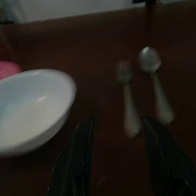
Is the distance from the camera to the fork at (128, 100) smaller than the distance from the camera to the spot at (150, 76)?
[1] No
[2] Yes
2
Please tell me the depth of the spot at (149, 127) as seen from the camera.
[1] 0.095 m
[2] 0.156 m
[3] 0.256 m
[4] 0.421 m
1
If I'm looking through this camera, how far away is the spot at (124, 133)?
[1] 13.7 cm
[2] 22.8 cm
2
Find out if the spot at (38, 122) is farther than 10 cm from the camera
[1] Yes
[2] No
1
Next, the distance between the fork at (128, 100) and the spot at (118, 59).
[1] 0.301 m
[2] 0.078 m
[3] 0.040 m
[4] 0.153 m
4
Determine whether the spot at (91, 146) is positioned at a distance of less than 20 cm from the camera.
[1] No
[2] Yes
2
